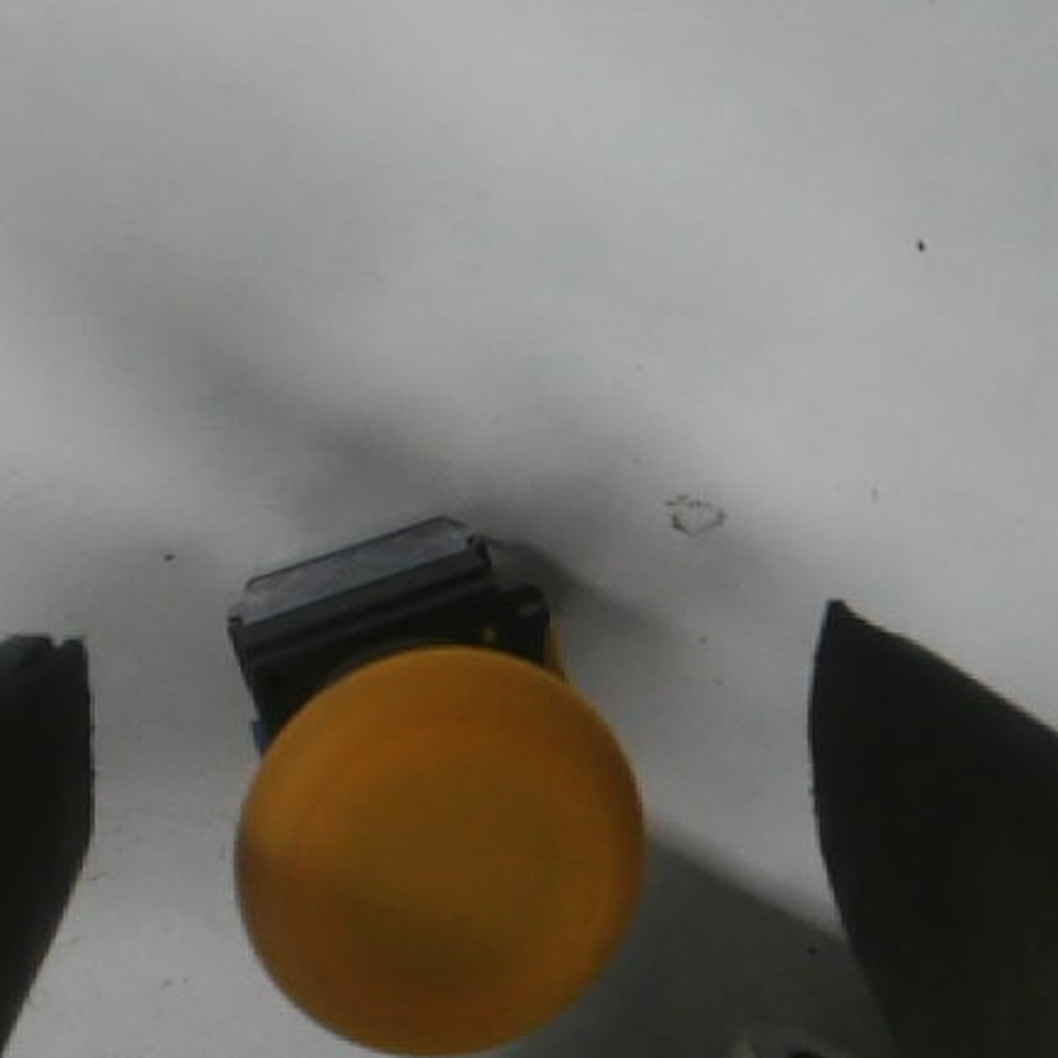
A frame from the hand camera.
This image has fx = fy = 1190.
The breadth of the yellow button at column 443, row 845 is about 0.04 meters.
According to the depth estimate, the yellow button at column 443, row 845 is 0.11 meters from the camera.
